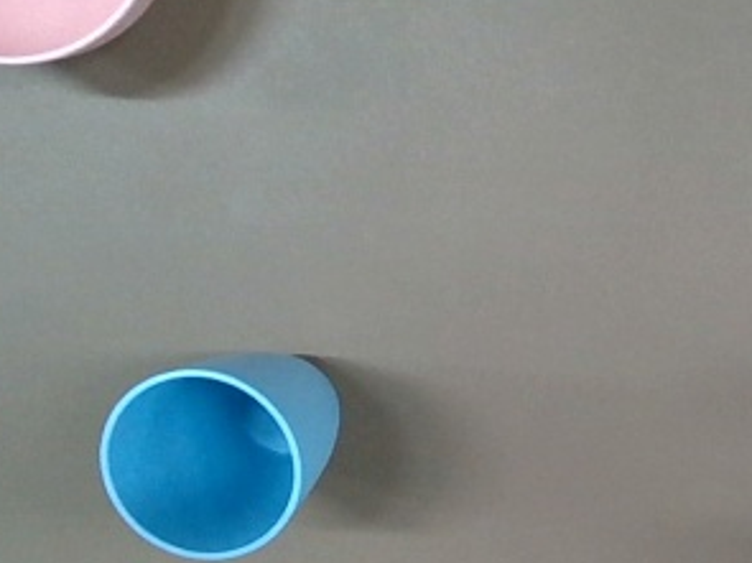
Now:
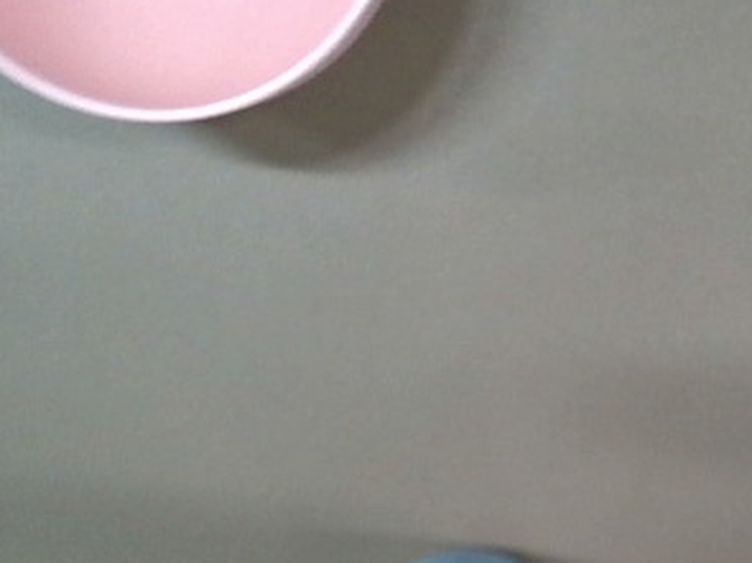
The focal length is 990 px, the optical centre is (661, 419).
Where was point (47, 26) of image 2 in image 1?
out of view
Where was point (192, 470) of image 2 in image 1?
[81, 314]
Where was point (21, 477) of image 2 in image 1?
out of view
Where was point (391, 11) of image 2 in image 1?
out of view
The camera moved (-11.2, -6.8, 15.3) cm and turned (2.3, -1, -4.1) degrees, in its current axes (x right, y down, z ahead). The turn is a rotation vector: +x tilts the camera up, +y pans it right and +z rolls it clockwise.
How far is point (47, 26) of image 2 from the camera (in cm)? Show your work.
In image 1: out of view, so can't triangulate
Depth ≈ 27.0 cm
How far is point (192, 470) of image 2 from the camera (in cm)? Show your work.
In image 1: (81, 314)
Lens distortion: small
With the camera's turn undone = (81, 314) rotated by (-2.3, 1, 4.1) degrees = (114, 315)
Disparity in y = 315 - 470 = -155 px
Pixels from centre = 315 - 419 = -104 px
Depth = (focal length · move down - pixels from centre · move ahead) / disparity = (990 · (-6.8) - (-104) · 15.3) / (-155) = (-6732 - (-1591.2)) / (-155) = -5140.8 / (-155) = 33.2 cm
